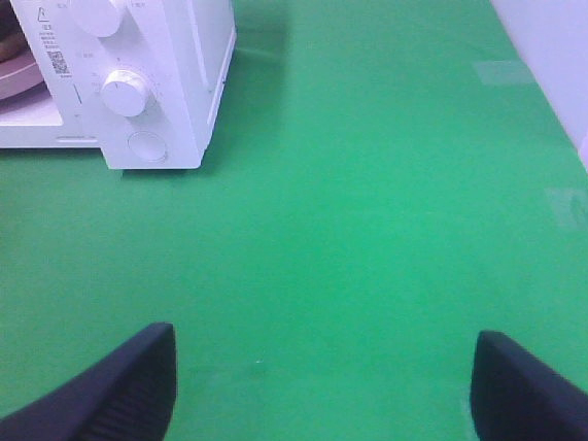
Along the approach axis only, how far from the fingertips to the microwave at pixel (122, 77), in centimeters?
Ignoring sideways offset, the microwave at pixel (122, 77) is ahead of the fingertips along the gripper's pointing direction by 34.5 centimetres.
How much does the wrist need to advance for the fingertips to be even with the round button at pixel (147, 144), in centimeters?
The forward distance from the fingertips along the tool axis to the round button at pixel (147, 144) is 38.4 centimetres.
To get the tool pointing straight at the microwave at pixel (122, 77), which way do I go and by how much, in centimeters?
To line the gripper up with the microwave at pixel (122, 77), it should move 16.4 centimetres to the left and 3.6 centimetres up.
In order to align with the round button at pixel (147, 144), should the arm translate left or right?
Compared with the jaws, the round button at pixel (147, 144) is off to the left.
